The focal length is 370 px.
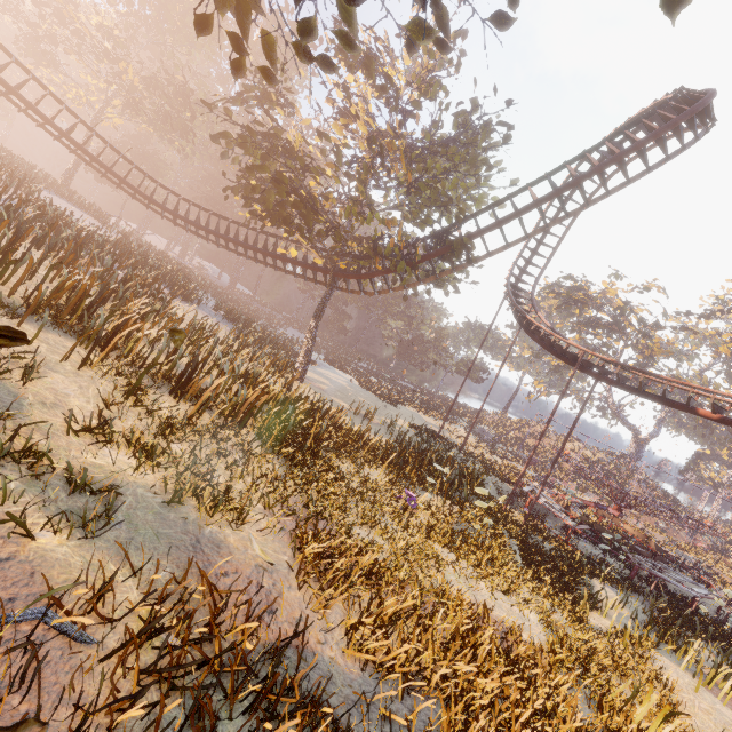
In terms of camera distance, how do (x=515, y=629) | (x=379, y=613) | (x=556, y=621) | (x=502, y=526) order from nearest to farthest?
(x=379, y=613) < (x=515, y=629) < (x=556, y=621) < (x=502, y=526)

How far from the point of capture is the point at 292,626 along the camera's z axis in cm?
404

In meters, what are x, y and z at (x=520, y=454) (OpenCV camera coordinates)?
(20.80, 11.90, 49.12)

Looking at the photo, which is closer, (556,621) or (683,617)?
(556,621)

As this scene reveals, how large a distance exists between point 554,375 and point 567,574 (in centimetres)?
6388

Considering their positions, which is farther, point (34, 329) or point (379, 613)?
point (34, 329)

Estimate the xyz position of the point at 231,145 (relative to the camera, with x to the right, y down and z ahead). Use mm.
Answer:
(-6644, -10885, 18094)

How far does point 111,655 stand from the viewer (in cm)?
258

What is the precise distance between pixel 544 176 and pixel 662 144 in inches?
180

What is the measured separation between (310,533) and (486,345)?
76.5 m

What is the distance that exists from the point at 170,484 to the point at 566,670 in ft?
26.7

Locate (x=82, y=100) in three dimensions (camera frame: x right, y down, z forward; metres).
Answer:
(-31.45, -29.54, 40.66)

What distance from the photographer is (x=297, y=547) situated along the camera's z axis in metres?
5.46

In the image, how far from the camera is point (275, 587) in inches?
176

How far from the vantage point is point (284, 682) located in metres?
2.88

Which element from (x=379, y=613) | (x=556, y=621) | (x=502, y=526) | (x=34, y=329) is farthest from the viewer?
(x=502, y=526)

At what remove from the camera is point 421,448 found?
22078mm

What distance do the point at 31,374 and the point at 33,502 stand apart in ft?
8.39

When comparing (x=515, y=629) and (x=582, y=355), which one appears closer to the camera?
(x=515, y=629)

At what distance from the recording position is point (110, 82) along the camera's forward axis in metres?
33.6

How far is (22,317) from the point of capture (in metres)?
6.56

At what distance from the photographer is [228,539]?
4.78 m

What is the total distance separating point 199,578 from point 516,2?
728 centimetres
